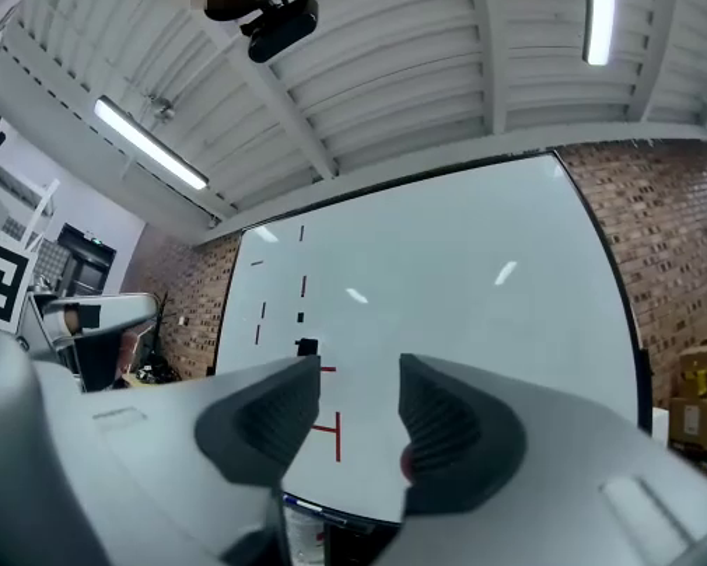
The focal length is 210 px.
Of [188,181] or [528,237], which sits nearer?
[528,237]

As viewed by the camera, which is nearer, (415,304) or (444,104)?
(415,304)

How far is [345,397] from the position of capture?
474 millimetres

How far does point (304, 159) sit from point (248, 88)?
837mm

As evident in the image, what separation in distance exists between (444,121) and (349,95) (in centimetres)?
85.0

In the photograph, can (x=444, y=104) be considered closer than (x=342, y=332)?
No

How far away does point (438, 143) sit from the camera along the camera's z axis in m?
1.643

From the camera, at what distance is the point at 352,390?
1.553 feet

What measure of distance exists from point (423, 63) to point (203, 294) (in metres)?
3.001

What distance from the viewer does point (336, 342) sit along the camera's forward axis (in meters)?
0.525

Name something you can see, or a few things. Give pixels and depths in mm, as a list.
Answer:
- eraser (307,346): 553 mm

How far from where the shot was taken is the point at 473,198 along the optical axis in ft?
1.571

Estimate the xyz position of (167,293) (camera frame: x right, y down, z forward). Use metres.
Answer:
(-2.474, 0.221, 2.318)

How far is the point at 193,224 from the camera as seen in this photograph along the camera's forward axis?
2.439 meters

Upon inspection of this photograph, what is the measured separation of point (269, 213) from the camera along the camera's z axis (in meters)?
2.109

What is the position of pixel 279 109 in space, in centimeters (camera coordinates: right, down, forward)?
(-55.9, -124.6, 119.0)

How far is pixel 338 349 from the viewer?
1.701 feet

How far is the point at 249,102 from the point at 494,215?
1.934 m
